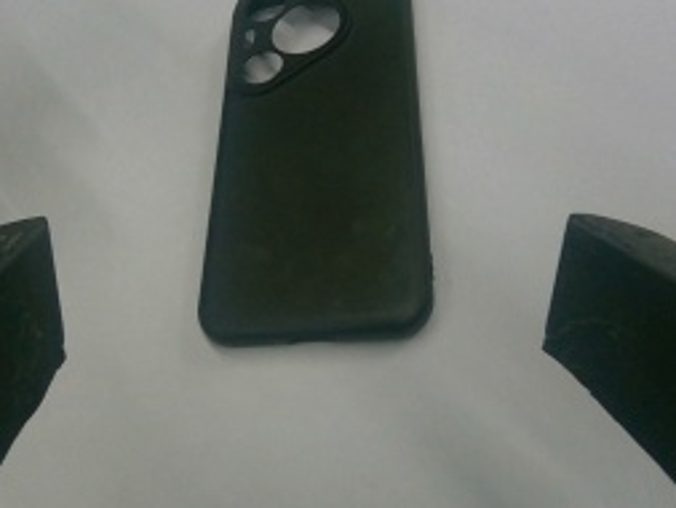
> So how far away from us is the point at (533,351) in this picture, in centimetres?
17.5 centimeters
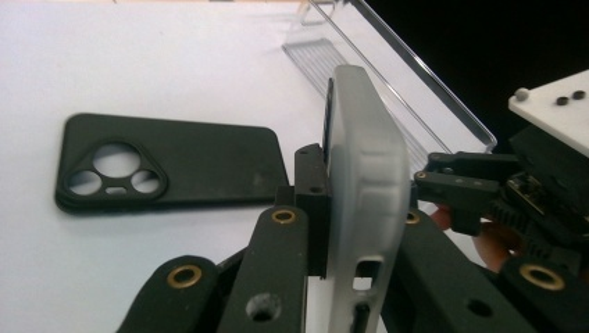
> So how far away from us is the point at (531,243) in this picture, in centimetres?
15.2 centimeters
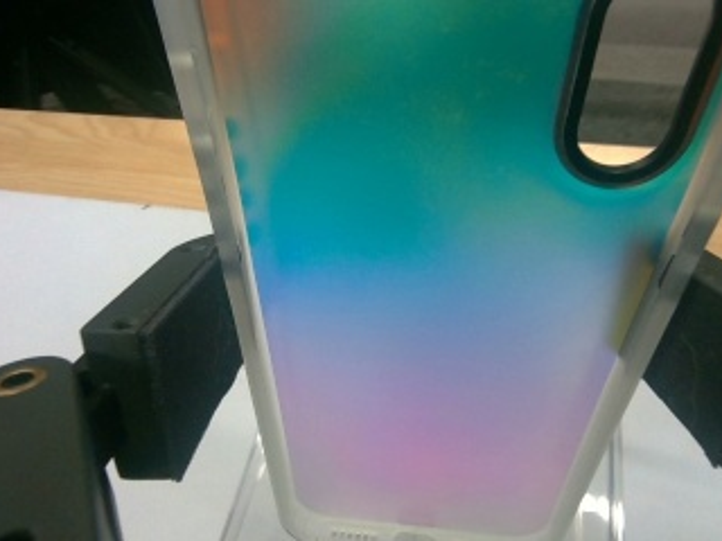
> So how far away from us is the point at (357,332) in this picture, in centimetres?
8.6 centimeters
